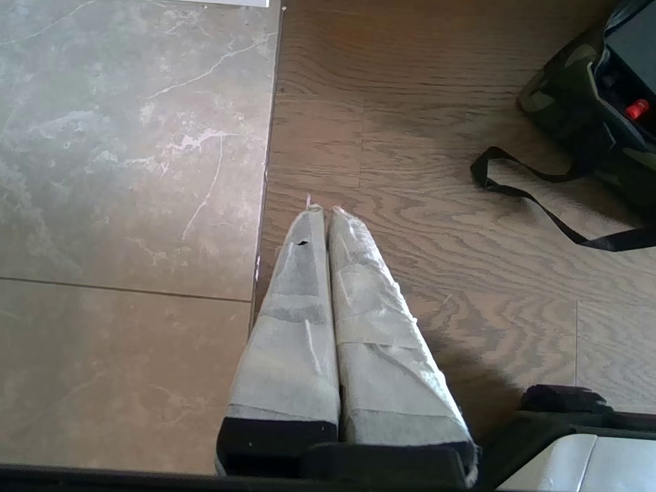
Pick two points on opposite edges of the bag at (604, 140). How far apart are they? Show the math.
Real span ≈ 26.8 cm
Edge pixels: (604, 23), (604, 250)
Span in the image = 250 - 23 = 227 px
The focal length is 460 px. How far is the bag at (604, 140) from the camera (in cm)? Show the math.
Distance from the camera = focal length * real span / span in the image = 460 * 26.8 / 227 = 54.3 cm
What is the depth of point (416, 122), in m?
0.64
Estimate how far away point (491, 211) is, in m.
0.63
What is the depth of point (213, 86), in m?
0.65
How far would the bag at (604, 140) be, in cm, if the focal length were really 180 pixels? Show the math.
Distance from the camera = focal length * real span / span in the image = 180 * 26.8 / 227 = 21.3 cm
